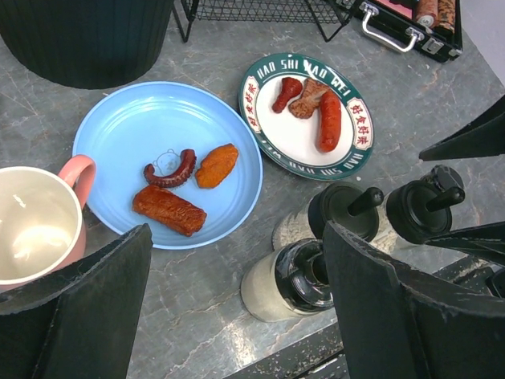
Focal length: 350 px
Q1. Suppose the picture is rotated 360 degrees. Which side of the gripper would the cup then be on, right or left?
A1. Left.

Q2. From the camera's view, which way would the cup have to be slid to move it toward the gripper, right or left?
A2. Right.

Q3. Suppose you trimmed away the right half of the picture. Would most of the blue plate near (130, 139) remain?
A3. Yes.

